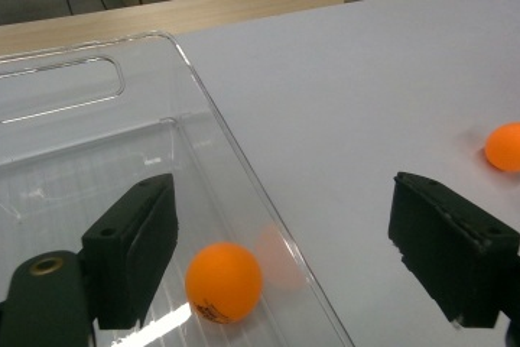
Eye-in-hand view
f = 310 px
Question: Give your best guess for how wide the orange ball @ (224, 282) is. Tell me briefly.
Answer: Looks like 39 mm.

